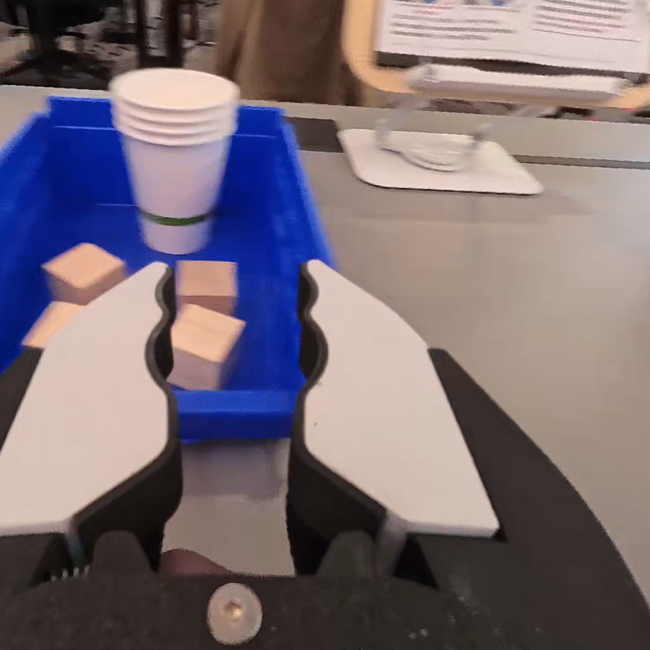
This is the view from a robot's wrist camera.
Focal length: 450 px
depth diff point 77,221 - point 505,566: 0.326 metres.
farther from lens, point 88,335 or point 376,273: Point 376,273.
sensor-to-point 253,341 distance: 0.332 metres.
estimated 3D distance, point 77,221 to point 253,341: 0.220 metres.
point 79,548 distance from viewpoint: 0.060 metres.
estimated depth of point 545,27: 0.461 metres.
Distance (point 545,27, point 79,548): 0.563 metres.
